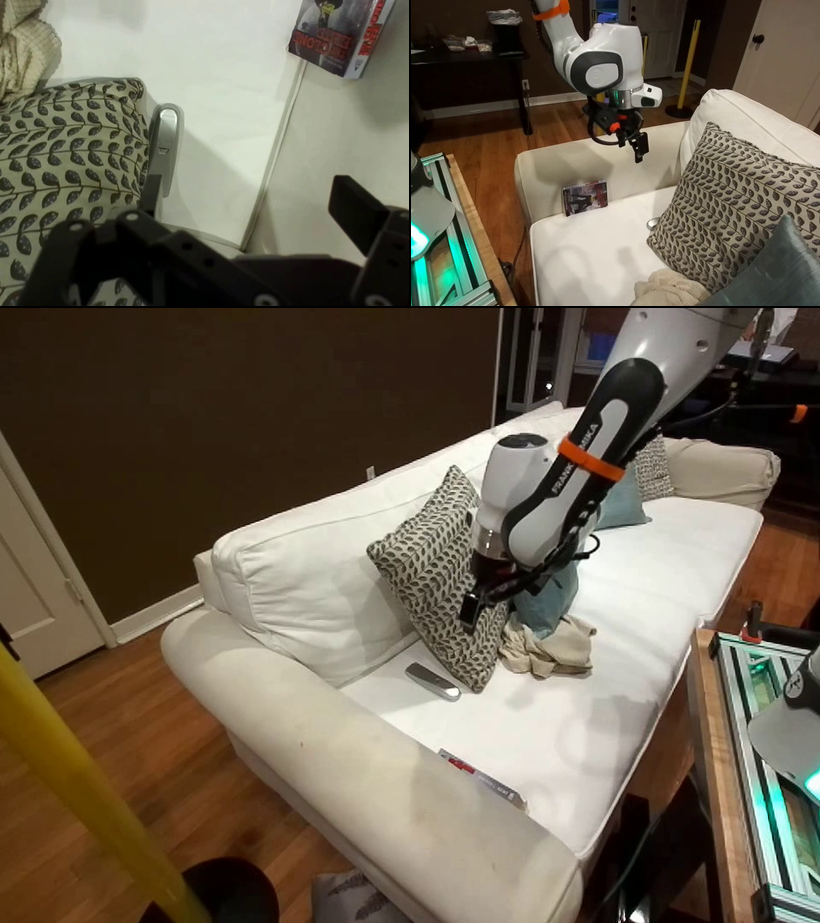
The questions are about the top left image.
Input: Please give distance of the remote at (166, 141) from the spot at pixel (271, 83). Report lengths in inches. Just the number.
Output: 7.0
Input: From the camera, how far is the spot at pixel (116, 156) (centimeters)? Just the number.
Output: 36.2
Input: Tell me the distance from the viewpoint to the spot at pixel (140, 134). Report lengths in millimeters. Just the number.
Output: 415
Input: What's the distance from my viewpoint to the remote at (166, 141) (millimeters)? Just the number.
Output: 478
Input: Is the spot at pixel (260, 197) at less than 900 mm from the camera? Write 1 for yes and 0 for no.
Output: 1
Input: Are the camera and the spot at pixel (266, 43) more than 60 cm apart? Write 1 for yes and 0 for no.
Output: 0
